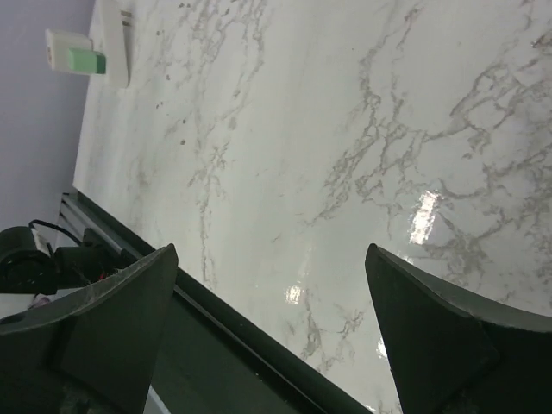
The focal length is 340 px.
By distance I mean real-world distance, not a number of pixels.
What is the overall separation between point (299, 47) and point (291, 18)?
0.104 feet

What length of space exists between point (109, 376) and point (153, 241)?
36.1 centimetres

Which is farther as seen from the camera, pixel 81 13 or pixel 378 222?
pixel 81 13

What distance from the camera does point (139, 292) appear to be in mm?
109

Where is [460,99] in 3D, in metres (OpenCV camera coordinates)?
(0.105, -0.061, 0.189)

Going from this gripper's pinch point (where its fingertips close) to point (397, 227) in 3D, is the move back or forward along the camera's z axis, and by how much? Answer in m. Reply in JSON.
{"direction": "forward", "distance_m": 0.061}

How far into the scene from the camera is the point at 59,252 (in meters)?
0.481

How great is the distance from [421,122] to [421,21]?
2.55 inches

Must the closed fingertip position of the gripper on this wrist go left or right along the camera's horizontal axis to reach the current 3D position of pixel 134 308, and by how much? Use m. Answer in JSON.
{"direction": "left", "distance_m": 0.042}

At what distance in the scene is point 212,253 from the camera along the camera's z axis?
343 millimetres

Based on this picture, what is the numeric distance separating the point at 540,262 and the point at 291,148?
7.08 inches

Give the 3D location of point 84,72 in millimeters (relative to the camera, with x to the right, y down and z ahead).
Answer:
(-286, -204, 502)

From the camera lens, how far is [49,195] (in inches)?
28.83

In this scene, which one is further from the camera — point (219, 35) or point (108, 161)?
point (108, 161)

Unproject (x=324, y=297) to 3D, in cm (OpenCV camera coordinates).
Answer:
(3.6, 6.5, 24.4)

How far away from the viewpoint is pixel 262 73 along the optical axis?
1.011ft

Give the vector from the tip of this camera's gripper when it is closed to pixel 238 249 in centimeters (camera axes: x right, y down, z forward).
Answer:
(-3.2, 1.8, 16.6)

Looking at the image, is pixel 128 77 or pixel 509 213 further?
pixel 128 77

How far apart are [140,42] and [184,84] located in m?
0.175

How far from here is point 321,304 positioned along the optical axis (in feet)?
0.807

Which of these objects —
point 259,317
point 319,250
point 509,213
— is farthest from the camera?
point 259,317

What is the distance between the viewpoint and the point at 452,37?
7.65 inches

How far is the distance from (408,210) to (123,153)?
0.458 m

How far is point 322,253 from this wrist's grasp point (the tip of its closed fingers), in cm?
10.7

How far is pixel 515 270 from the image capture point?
6.53 inches

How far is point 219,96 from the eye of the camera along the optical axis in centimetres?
35.3

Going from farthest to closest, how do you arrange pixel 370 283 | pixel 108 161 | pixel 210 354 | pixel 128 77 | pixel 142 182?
1. pixel 108 161
2. pixel 128 77
3. pixel 142 182
4. pixel 210 354
5. pixel 370 283
